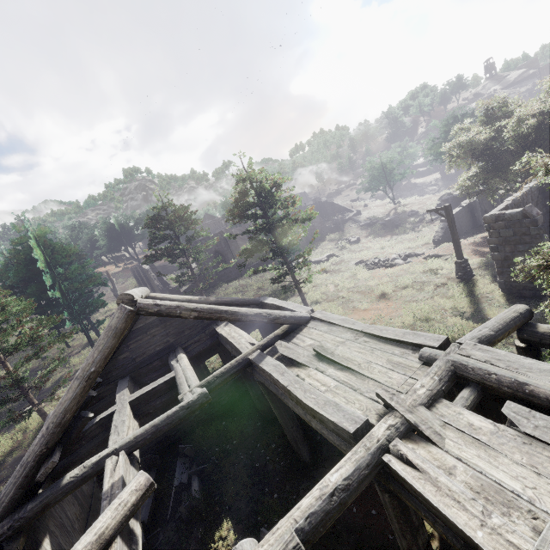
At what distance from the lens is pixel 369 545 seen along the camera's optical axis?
277 inches

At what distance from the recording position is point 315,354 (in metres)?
7.11

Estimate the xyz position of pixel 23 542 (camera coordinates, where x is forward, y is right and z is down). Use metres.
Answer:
(5.94, -5.43, 5.78)

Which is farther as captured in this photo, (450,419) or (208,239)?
(208,239)

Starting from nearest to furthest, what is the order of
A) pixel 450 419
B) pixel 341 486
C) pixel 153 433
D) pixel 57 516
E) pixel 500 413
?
1. pixel 341 486
2. pixel 450 419
3. pixel 500 413
4. pixel 153 433
5. pixel 57 516

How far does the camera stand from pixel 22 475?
5766 millimetres

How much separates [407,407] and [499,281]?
1410 centimetres

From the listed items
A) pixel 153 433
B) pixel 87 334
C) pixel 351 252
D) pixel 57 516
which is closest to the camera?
pixel 153 433

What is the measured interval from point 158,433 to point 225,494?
14.1 ft

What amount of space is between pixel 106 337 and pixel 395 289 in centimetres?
1747

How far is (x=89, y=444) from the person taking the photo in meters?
8.12

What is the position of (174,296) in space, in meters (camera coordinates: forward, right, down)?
(11.70, -4.29, 0.90)

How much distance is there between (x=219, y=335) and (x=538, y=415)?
31.6ft

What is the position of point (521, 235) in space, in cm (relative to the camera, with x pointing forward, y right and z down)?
(1284, 1149, -187)

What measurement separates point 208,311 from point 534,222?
47.4 ft

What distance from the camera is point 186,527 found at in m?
8.41

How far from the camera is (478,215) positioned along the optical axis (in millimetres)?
30438

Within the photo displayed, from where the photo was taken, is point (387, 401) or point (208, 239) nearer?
point (387, 401)

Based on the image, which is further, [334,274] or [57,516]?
[334,274]

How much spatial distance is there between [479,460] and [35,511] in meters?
8.42

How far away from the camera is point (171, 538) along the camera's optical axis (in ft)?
27.6

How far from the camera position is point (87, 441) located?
319 inches

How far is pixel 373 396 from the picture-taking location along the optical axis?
5.06 m
